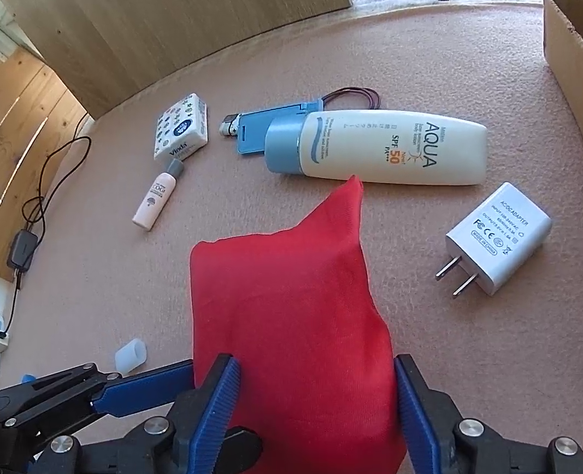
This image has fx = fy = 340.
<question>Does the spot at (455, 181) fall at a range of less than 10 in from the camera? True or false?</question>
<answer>True</answer>
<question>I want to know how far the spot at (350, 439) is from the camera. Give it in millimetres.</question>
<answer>Approximately 93 mm</answer>
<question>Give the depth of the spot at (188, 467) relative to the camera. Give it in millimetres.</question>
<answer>Approximately 62 mm</answer>
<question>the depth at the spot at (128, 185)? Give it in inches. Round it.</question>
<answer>Approximately 15 in</answer>
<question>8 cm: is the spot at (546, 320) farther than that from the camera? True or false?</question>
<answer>True</answer>
